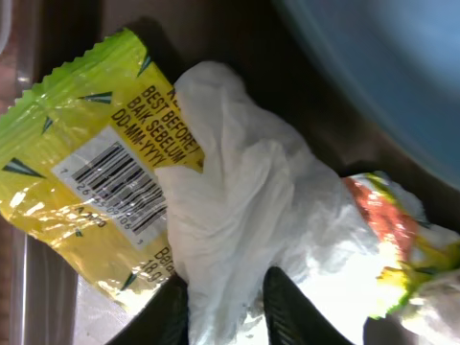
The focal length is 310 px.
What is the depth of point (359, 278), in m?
0.095
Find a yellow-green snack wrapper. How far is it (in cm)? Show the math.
Position in the image: (57, 166)
Endpoints: (43, 240), (163, 76)
Span in the image = √((163 - 43)² + (240 - 76)²) = 203 px
Physical span ≈ 5.1 cm
Depth = focal length × physical span / span in the image = 310 × 5.1 / 203 = 7.8 cm
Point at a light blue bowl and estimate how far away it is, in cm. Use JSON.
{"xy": [425, 58], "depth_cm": 10.1}
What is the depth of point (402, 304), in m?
0.108
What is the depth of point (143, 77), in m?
0.073
